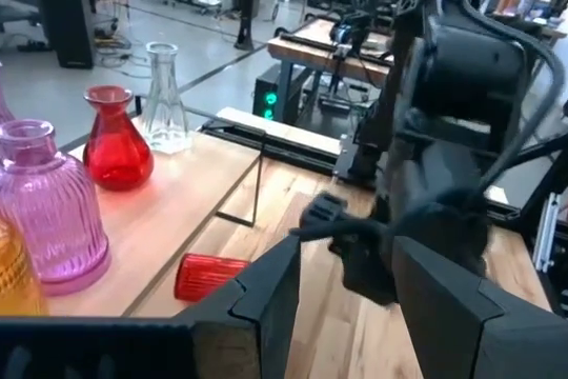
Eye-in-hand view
[request] The red vase at (116, 156) stays where it is. Does the yellow vase at (14, 298) need to move up or down in the image to get there?
[1] down
[2] up
[reply] 2
[request] Which way sideways should the yellow vase at (14, 298) move so that it sits halfway across the photo horizontally?
[1] right
[2] left
[reply] 1
[request] Does 46 cm of forward motion overshoot the red vase at (116, 156), in terms of where the gripper's fingertips end up?
[1] No
[2] Yes
[reply] 2
[request] Which way, closer to the camera or farther from it, must the red vase at (116, 156) be carried to arrive at the yellow vase at (14, 298)?
[1] closer
[2] farther
[reply] 1
[request] To bring the red vase at (116, 156) into line with the stationary gripper, toward which side of the picture should it be moved?
[1] left
[2] right
[reply] 2
